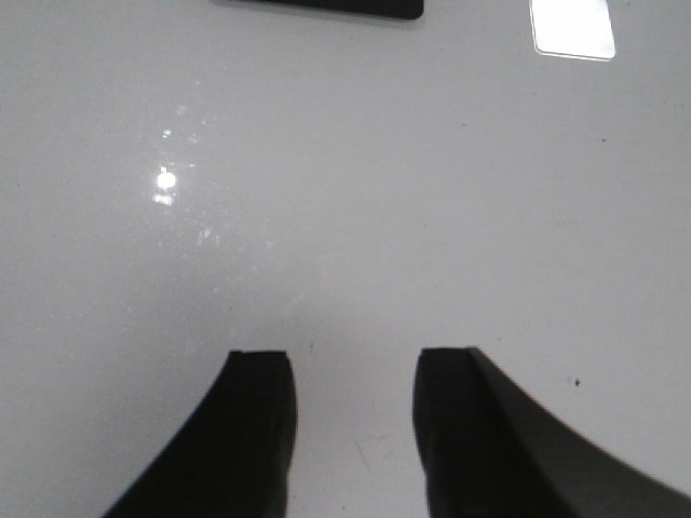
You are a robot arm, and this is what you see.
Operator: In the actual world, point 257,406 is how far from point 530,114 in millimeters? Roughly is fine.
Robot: 343
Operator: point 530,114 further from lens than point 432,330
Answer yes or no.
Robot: yes
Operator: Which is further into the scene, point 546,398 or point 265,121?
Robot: point 265,121
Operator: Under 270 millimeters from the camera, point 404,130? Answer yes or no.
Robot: no
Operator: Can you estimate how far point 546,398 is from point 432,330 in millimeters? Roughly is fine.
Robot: 71
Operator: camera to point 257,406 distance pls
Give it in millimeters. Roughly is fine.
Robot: 90
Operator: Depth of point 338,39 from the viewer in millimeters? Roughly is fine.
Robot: 389
